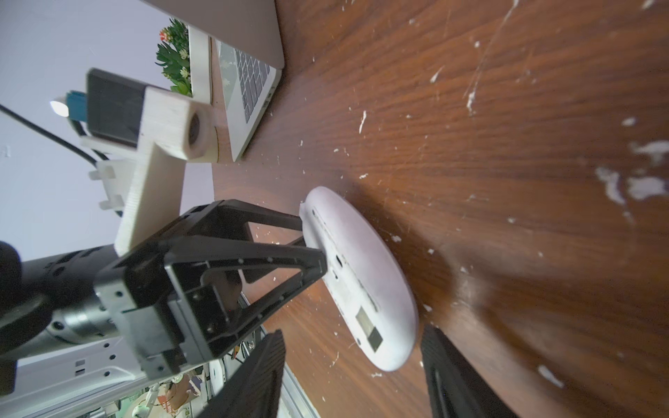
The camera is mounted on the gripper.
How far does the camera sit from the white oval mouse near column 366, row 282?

4.6 in

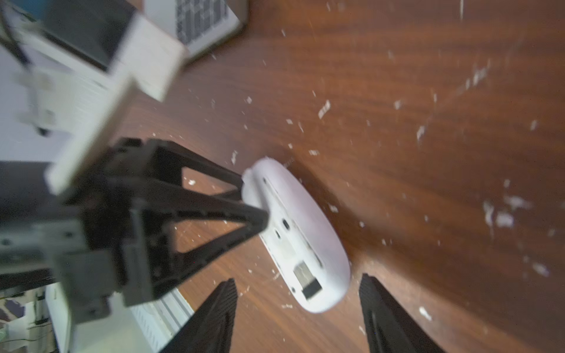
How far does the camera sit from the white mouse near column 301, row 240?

5.3 in

